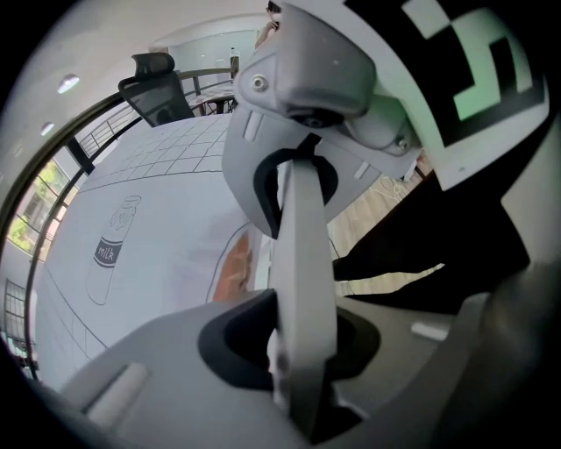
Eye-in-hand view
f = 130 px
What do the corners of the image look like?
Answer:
Dark, nearly black
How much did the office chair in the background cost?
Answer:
I can't tell the chair's price from a photo.
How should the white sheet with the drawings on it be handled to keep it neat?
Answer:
Keep it flat and avoid creasing it
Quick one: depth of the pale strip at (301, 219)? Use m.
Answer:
0.085 m
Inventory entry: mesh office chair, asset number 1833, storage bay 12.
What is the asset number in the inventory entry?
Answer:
1833
